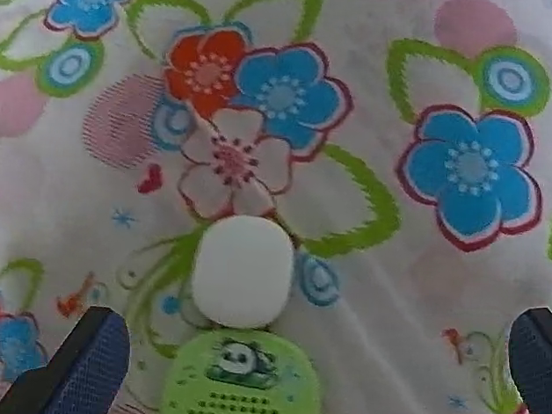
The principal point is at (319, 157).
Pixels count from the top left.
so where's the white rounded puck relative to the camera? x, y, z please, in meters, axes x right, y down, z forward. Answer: (-0.035, 0.050, 0.250)
